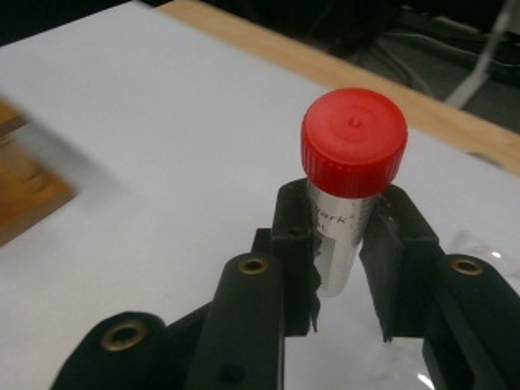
To grasp the red cap, the gripper must open about 19 millimeters.
From the lens, the red cap is about 68 millimeters away.
